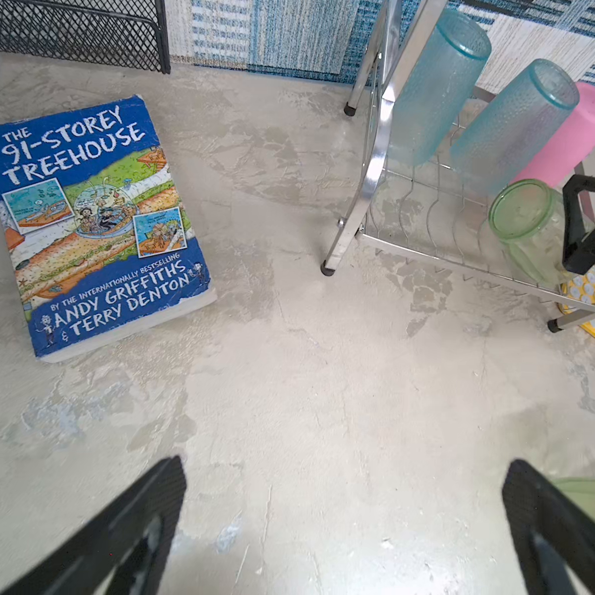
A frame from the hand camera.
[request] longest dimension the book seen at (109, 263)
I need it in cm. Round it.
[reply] Estimated 20 cm.
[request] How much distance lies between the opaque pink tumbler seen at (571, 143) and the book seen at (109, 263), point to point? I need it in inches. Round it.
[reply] Just about 18 in.
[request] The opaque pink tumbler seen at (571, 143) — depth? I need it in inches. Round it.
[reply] I'd say 14 in.
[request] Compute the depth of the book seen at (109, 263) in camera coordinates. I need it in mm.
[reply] Depth: 269 mm.
